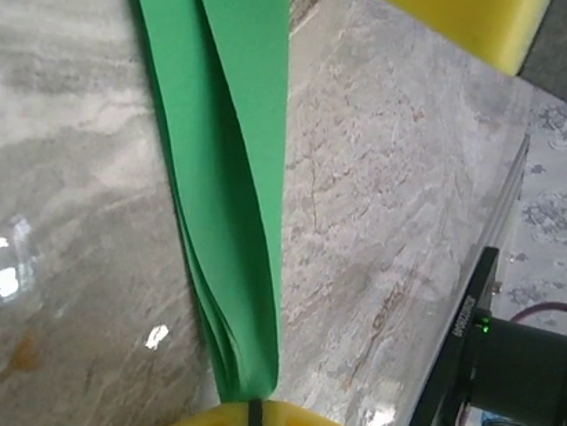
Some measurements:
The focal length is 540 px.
**I need to know if the point at <177, 47> is closer than 30 millimetres to the camera. True or false?**
false

**Say how much deeper the point at <366, 7> sits than the point at <120, 94>. Tell me briefly.**
Just about 63 millimetres.

**How far is the point at <177, 47> to the point at <120, 94>? Tell me briefly.**
Looks like 10 millimetres.

**At what distance from the camera does the point at <319, 323> appear? Tell me briefly.**
Looks like 136 millimetres.

**Estimate how far from the lens the point at <53, 259> is. Tell me briefly.**
Depth: 58 millimetres.

**If you measured straight from the point at <195, 210> to the point at <53, 259> with a ruler, what would you get? Tell me briefly.**
Estimated: 24 millimetres.

**Where along the depth axis is the point at <195, 210>, counting from the camera? Tell me briefly.**
It's 77 millimetres away.

